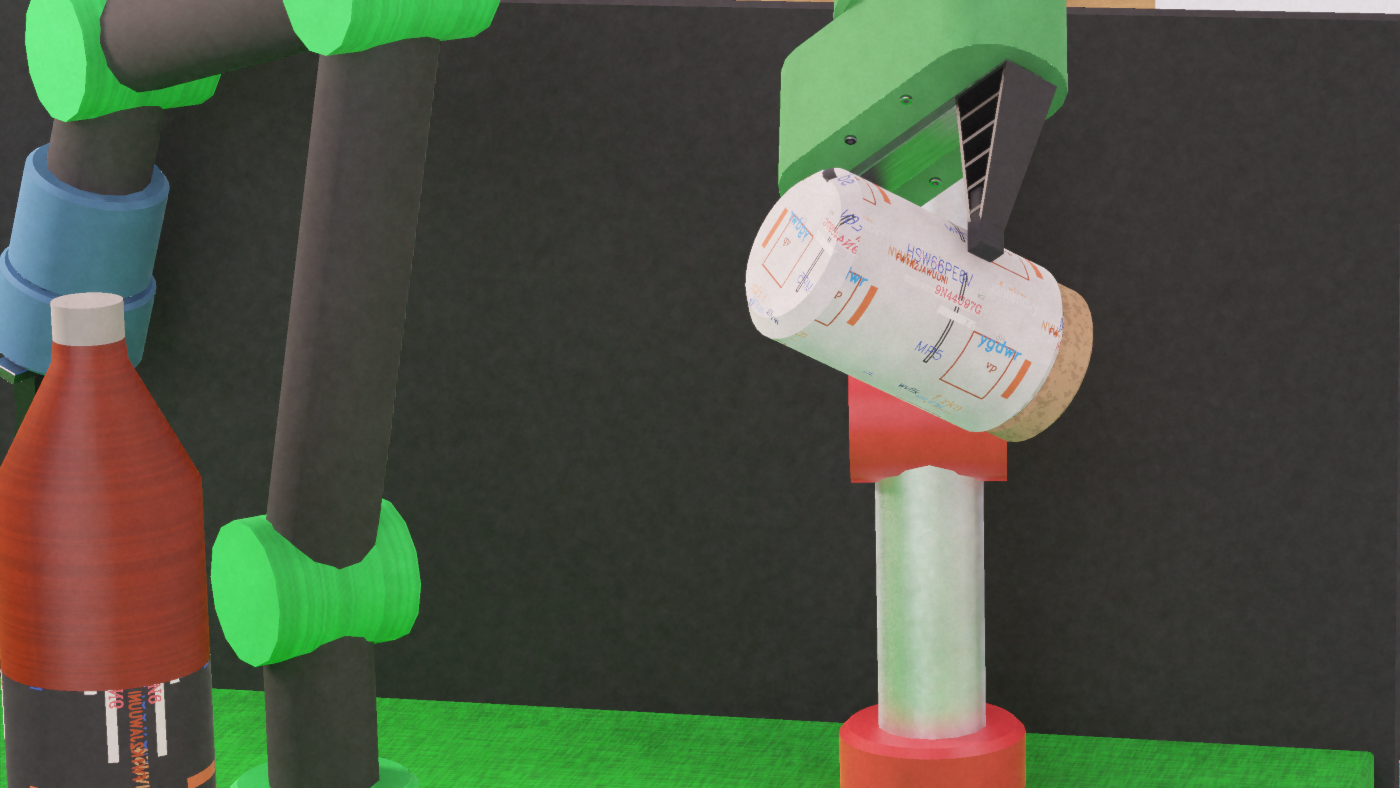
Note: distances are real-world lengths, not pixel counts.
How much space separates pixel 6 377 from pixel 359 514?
0.292m

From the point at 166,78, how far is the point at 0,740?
36.8 centimetres

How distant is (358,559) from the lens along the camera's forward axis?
7.843 feet

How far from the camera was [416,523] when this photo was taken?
8.711 feet

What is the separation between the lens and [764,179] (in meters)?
2.566

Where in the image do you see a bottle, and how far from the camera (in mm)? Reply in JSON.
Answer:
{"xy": [102, 576], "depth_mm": 2162}

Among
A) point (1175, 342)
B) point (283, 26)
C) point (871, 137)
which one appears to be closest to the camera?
point (871, 137)

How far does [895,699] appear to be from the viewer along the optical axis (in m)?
2.482

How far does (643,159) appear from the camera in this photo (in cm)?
257.9

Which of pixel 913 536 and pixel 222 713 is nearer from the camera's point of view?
pixel 913 536

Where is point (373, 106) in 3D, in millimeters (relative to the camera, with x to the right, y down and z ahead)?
(-141, -124, 2273)

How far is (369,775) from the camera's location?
242.5 centimetres

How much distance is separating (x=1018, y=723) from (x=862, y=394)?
187 millimetres

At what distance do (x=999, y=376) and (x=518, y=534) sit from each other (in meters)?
0.684

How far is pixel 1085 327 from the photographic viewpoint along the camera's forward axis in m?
2.017

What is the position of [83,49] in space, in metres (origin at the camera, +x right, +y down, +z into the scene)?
(-0.294, -0.164, 2.504)

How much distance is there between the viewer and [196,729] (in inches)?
86.73

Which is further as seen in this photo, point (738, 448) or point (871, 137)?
point (738, 448)
